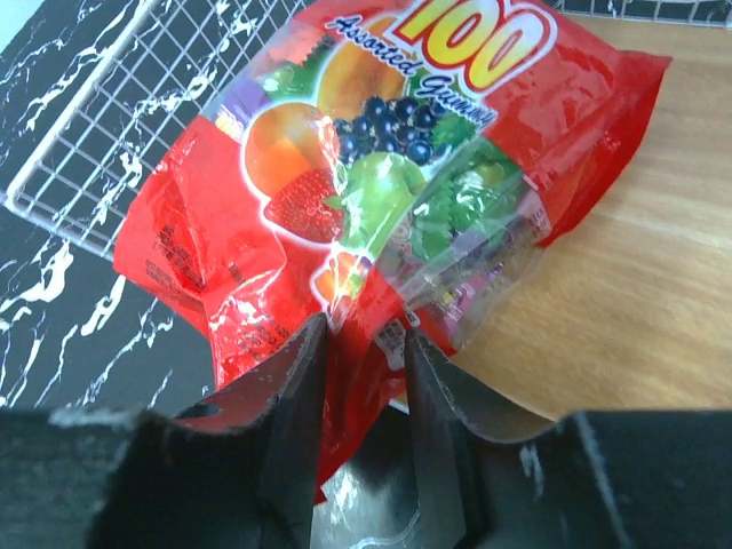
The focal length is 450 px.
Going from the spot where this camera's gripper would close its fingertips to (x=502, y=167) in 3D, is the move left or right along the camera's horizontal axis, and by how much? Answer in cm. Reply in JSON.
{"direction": "right", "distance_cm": 4.1}

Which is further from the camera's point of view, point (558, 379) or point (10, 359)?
point (10, 359)

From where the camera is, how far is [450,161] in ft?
0.444

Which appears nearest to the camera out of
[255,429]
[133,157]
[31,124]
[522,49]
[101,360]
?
[255,429]

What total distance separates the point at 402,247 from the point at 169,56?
10.74 inches

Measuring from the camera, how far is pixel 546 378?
15.3 centimetres

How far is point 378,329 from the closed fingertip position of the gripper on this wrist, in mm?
18

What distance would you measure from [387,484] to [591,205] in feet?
0.413

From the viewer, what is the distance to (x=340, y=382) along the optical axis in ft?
0.461

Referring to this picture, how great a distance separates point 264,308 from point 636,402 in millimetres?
124

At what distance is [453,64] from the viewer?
141 mm

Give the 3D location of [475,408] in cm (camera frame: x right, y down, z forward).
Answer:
(1.9, 2.4, 8.1)

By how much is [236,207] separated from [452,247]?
76 millimetres

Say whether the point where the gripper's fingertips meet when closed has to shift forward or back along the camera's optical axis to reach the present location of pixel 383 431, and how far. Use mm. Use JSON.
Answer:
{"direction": "forward", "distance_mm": 26}

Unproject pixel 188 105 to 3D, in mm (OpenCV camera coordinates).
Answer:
(-117, -111, 285)

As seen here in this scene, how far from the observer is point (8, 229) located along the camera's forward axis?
0.297 metres

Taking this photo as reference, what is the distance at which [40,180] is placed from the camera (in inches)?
12.03

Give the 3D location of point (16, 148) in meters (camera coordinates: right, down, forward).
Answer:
(-0.263, -0.097, 0.329)

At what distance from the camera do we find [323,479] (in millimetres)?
141

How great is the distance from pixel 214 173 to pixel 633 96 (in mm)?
139

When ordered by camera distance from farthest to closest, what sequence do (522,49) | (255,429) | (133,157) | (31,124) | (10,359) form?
(31,124) > (133,157) > (10,359) > (522,49) > (255,429)

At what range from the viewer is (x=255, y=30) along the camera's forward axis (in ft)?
0.952

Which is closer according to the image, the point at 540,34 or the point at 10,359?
the point at 540,34

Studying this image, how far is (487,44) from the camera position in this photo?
0.140m

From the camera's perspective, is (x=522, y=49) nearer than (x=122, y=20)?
Yes

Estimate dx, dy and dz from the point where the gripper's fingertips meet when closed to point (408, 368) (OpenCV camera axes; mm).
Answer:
(13, 7, -15)

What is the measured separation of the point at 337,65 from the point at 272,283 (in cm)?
7.6
